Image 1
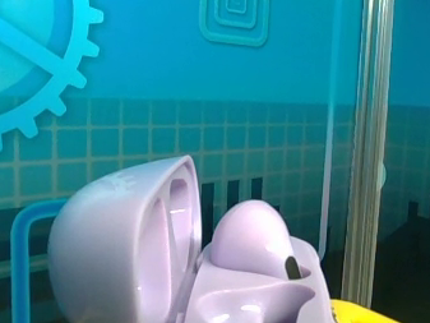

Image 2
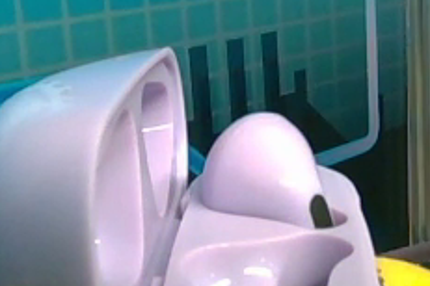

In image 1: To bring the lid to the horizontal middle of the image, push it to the right.
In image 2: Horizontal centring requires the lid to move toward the right.
